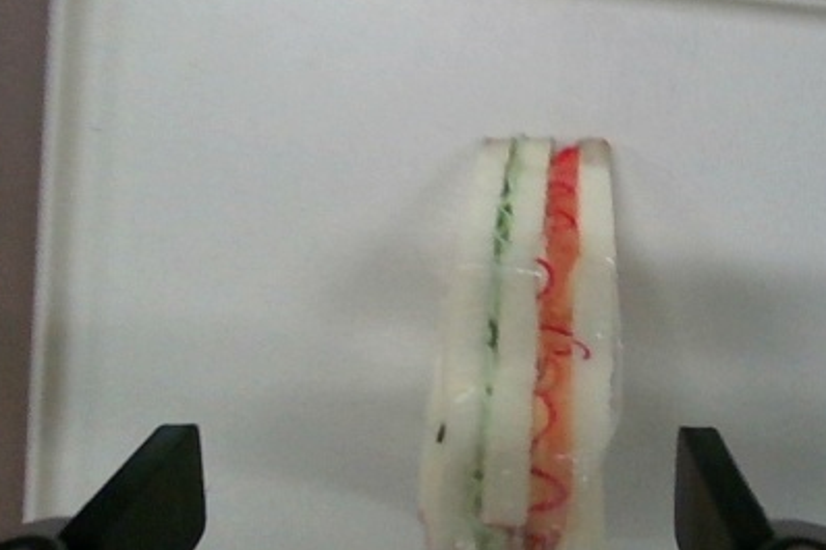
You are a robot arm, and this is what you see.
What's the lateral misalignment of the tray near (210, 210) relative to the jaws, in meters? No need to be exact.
That's 0.10 meters left.
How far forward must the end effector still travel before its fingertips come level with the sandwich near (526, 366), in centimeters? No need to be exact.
Estimated 7 centimeters.
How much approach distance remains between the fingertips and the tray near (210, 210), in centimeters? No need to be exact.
About 15 centimeters, forward only.
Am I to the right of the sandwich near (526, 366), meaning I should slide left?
no
